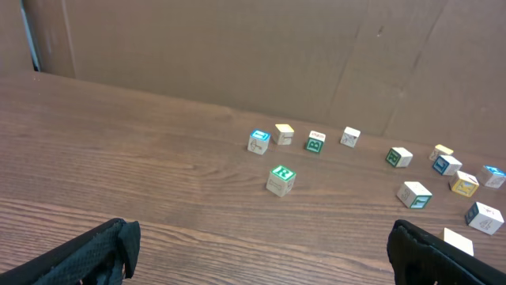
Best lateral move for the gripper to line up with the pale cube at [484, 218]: right.
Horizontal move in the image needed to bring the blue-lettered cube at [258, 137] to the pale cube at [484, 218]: right.
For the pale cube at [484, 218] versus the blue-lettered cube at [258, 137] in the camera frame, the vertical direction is down.
